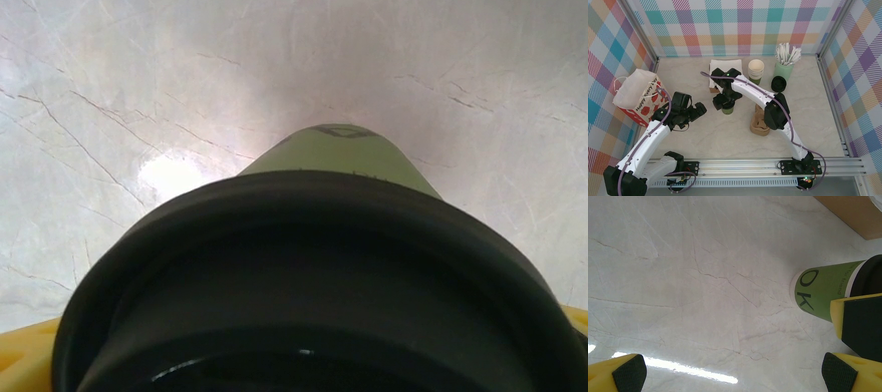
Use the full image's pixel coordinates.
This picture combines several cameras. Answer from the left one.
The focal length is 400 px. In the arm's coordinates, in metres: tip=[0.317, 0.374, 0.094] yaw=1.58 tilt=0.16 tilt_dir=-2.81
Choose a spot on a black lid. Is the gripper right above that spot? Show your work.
Black lid: pixel (321, 265)
Going straight down, the gripper lands at: (331, 202)
Gap right in the picture ≈ 0.001 m
Gap up in the picture ≈ 0.034 m, ignoring height (the point only appears below the landing spot because of the viewpoint)
Picture right, in the arm's axes = (cos(yaw), sin(yaw)) = (cos(1.58), sin(1.58)) = (-0.009, 1.000)
Picture up, in the arm's axes = (-sin(yaw), cos(yaw)) = (-1.000, -0.009)
Move = gap right × picture right + gap up × picture up = 0.001 × (-0.009, 1.000) + 0.034 × (-1.000, -0.009) = (-0.034, 0.001) m
Goal = tip + move = (0.317, 0.374) + (-0.034, 0.001) = (0.283, 0.375) m
Length of the move = √((-0.034)² + 0.001²) = 0.034 m
Lined up (within 0.02 m)? 0.034 ≥ 0.02, so no
